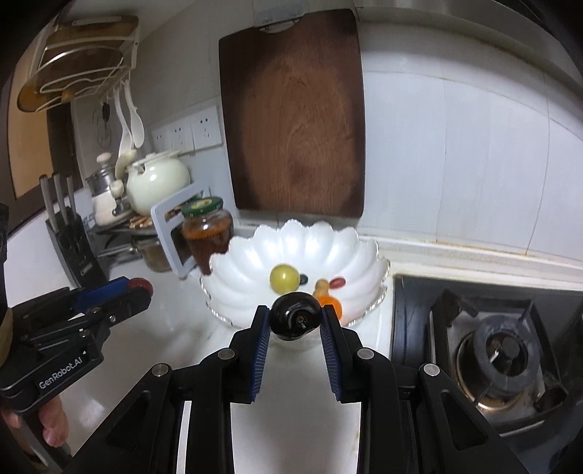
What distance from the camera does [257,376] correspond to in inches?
3.01

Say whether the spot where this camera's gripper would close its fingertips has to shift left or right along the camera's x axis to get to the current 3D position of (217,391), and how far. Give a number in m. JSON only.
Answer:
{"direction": "left", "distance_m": 0.025}

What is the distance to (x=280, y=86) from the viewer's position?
31.1cm

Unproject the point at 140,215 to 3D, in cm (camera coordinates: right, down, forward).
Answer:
(-37.3, -8.5, 44.9)

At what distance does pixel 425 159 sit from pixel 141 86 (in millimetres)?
745

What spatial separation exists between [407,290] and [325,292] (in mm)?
147

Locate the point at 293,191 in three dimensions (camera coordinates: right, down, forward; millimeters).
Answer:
(-1, -110, 410)

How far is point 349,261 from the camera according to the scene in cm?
40.0

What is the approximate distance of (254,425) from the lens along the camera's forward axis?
19.1 centimetres

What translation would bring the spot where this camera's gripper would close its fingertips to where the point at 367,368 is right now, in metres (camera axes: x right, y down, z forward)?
(0.025, 0.005, -0.061)

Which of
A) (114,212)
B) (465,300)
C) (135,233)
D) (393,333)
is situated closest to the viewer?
(465,300)

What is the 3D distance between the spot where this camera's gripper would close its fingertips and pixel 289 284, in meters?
0.218

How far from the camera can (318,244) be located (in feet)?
1.454

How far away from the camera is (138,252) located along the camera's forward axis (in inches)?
22.71

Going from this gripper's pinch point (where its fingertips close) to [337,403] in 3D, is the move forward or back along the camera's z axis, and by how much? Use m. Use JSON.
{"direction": "forward", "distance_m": 0.080}

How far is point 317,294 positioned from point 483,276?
0.357 m

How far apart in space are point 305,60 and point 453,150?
0.292 m

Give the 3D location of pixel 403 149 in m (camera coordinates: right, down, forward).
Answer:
(0.187, -0.174, 0.325)

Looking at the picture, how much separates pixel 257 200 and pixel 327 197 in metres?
0.146

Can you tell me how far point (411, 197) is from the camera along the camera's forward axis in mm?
364

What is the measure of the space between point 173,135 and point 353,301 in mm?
560

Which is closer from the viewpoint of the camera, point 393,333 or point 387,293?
point 393,333

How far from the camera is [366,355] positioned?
0.245 ft

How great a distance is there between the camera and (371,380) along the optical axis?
6.2 centimetres

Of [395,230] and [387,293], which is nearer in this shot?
[387,293]

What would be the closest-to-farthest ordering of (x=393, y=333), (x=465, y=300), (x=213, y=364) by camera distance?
1. (x=213, y=364)
2. (x=465, y=300)
3. (x=393, y=333)
